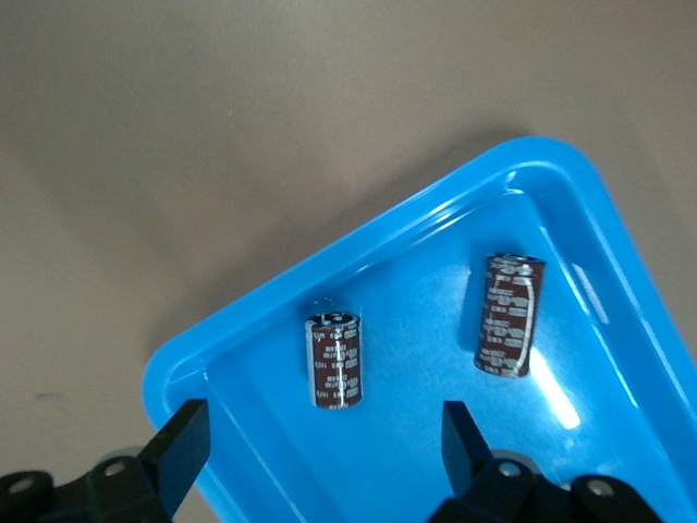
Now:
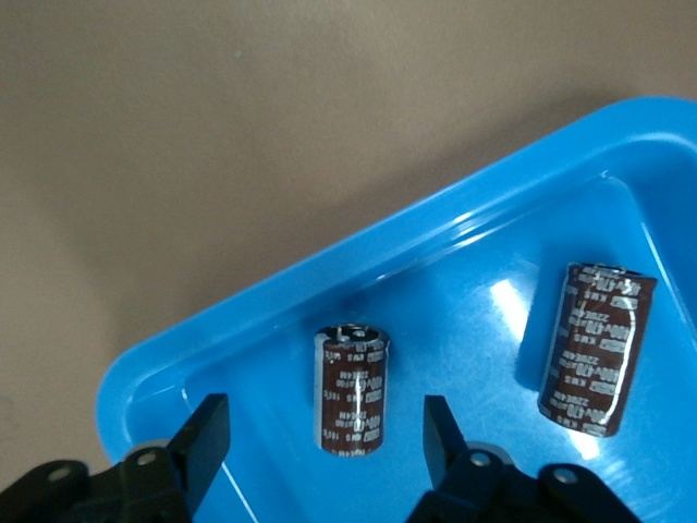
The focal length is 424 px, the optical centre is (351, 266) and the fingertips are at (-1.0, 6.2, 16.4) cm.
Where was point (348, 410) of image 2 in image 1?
[333, 374]
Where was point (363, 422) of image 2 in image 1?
[345, 382]
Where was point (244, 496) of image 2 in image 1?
[254, 446]
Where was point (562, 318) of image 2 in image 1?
[484, 295]
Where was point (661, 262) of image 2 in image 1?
[555, 249]
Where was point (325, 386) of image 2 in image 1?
[315, 358]
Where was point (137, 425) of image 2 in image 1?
[174, 401]
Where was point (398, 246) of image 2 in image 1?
[363, 250]
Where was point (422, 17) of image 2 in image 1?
[366, 79]
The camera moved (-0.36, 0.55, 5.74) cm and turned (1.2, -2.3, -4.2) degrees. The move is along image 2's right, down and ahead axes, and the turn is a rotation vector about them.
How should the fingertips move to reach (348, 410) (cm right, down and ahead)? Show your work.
In image 1: (333, 374)
Lens distortion: small
With the camera's turn undone = (333, 374) rotated by (-1.2, 2.3, 4.2) degrees = (342, 382)
Disparity in y = 382 - 410 = -28 px
Pixels from centre = 382 - 266 = 116 px
Depth = (focal length × move down - pixels from centre × move ahead) / disparity = (424 × 0.55 - 116 × 5.74) / (-28) = (233.2 - 665.84) / (-28) = -432.64 / (-28) = 15.5 cm
Right of the camera = (x - centre x) × depth / focal length = (348 - 351) × 15.5 / 424 = -0.1 cm
Down from the camera = (y - centre y) × depth / focal length = (410 - 266) × 15.5 / 424 = 5.3 cm
Offset = (right, down, depth) - fingertips = (-0.1, 5.3, 15.5) - (-1.0, 6.2, 16.4) = (0.9, -0.9, -0.9) cm
Between the fingers? yes
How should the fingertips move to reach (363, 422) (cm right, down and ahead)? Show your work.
In image 1: (345, 382)
Lens distortion: small
With the camera's turn undone = (345, 382) rotated by (-1.2, 2.3, 4.2) degrees = (353, 391)
Disparity in y = 391 - 422 = -31 px
Pixels from centre = 391 - 266 = 125 px
Depth = (focal length × move down - pixels from centre × move ahead) / disparity = (424 × 0.55 - 125 × 5.74) / (-31) = (233.2 - 717.5) / (-31) = -484.3 / (-31) = 15.6 cm
Right of the camera = (x - centre x) × depth / focal length = (363 - 351) × 15.6 / 424 = 0.4 cm
Down from the camera = (y - centre y) × depth / focal length = (422 - 266) × 15.6 / 424 = 5.7 cm
Offset = (right, down, depth) - fingertips = (0.4, 5.7, 15.6) - (-1.0, 6.2, 16.4) = (1.4, -0.5, -0.8) cm
Between the fingers? yes
